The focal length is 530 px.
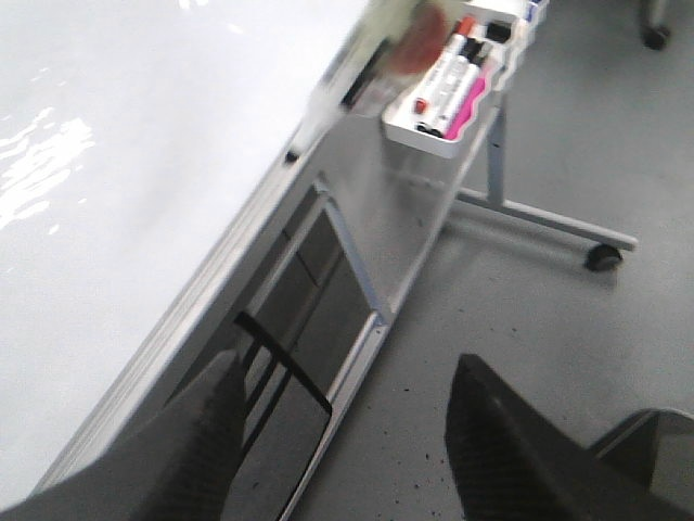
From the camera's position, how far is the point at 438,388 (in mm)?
1080

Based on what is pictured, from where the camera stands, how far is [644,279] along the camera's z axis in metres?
1.111

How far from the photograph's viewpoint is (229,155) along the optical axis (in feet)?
1.107

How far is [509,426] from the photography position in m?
0.084

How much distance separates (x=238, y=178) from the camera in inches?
13.39

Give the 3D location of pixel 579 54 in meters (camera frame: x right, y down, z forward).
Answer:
(0.630, -0.500, 1.468)

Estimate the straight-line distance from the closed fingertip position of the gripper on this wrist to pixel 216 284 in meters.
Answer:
0.223

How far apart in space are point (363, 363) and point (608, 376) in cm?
57.3

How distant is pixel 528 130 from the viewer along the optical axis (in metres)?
1.372

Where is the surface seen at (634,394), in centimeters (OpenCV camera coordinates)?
(52.9, 28.7, 99.6)

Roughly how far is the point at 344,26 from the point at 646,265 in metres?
0.985

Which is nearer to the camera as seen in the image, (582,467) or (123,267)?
(582,467)

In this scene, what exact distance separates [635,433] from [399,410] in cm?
41.6

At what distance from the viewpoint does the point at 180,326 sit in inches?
12.32

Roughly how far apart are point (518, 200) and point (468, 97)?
0.773m

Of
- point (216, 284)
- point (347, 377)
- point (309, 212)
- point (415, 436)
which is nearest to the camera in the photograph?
point (216, 284)

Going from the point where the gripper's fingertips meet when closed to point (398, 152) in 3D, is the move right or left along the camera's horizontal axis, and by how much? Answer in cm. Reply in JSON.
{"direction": "right", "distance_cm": 5.8}

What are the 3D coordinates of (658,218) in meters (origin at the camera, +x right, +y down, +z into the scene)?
(0.677, -0.044, 1.176)

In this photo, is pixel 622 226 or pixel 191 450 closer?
pixel 191 450

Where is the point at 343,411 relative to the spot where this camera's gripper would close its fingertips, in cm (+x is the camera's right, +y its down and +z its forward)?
(-0.6, 19.1, 58.0)

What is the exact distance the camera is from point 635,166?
1.254 metres

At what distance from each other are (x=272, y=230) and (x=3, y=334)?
17.2 cm

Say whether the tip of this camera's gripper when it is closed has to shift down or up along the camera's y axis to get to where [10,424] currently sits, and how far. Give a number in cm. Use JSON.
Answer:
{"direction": "down", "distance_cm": 5.8}

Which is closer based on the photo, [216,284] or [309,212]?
[216,284]

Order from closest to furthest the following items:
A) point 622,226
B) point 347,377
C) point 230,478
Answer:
1. point 230,478
2. point 347,377
3. point 622,226

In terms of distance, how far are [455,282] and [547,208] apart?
28.0 cm

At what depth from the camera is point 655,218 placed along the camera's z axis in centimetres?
117.7
